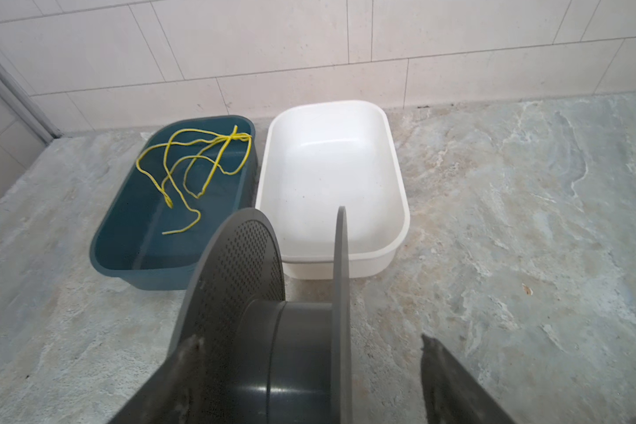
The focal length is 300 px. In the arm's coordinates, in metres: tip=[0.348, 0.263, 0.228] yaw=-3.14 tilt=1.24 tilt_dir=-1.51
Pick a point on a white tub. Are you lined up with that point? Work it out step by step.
White tub: at (332, 176)
Where the gripper would land if lowered vertically: below the picture
Error right in the picture ≈ 0.006 m
Error up in the picture ≈ 0.278 m
Picture right, in the arm's axes = (cos(yaw), sin(yaw)) = (cos(-3.14), sin(-3.14)) = (-1.000, -0.002)
Picture up, in the arm's axes = (-sin(yaw), cos(yaw)) = (0.002, -1.000)
Move = error right × picture right + error up × picture up = 0.006 × (-1.000, -0.002) + 0.278 × (0.002, -1.000) = (-0.005, -0.278) m
Target = tip + move = (0.348, 0.263) + (-0.005, -0.278) = (0.343, -0.015) m
Distance to move = √((-0.005)² + (-0.278)²) = 0.278 m
Lined up (within 0.02 m)? 0.278 ≥ 0.02, so no
